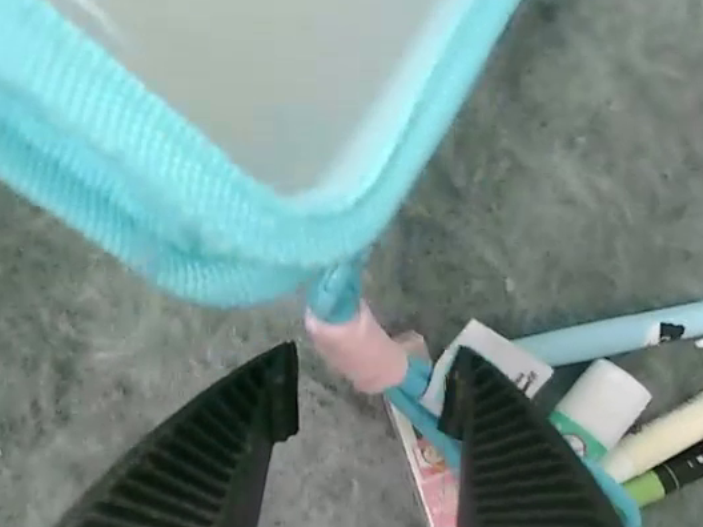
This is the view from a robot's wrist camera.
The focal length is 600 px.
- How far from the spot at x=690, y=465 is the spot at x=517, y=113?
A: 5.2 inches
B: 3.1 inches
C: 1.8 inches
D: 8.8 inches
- A
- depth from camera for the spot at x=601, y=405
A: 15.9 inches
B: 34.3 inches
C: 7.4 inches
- C
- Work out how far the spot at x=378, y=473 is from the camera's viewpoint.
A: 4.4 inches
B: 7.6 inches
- B
